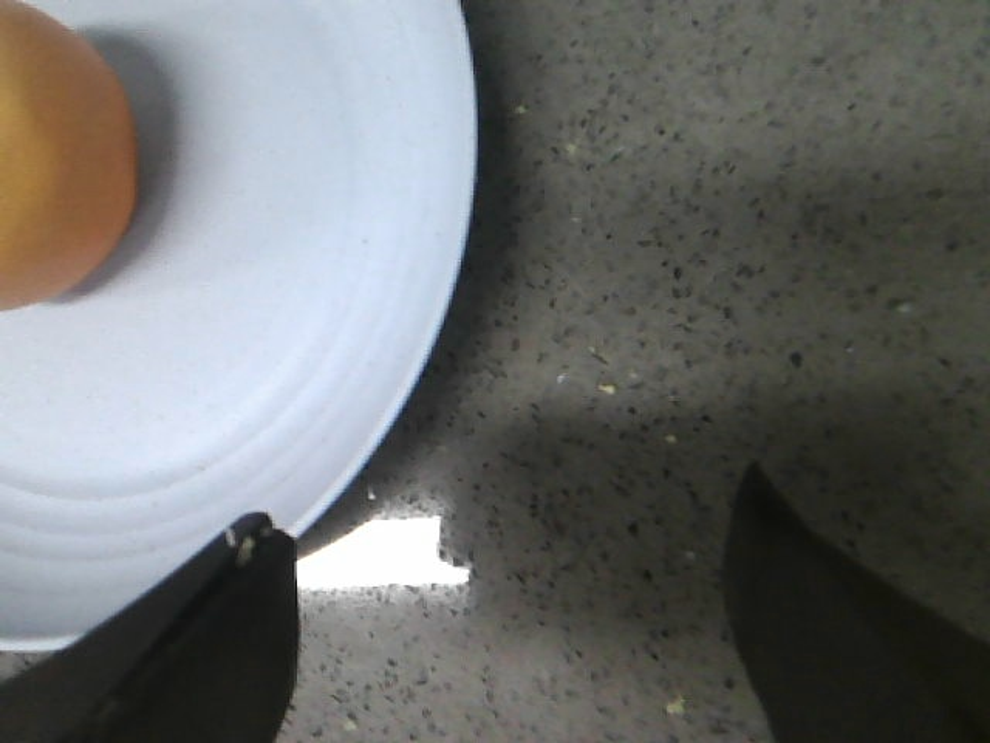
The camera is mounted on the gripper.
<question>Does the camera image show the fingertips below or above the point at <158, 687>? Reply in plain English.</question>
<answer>The fingertips appear above the point at <158, 687> in the camera image.</answer>
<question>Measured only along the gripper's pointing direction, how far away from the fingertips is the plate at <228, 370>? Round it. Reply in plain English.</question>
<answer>The plate at <228, 370> lies ahead of the gripper tips, along the gripper axis, by 9 cm.</answer>
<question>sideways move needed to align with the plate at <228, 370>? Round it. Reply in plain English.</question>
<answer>I need to move sideways to line up with the plate at <228, 370>, and the move is 7 cm left.</answer>
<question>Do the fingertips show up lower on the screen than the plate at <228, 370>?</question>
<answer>Yes.</answer>
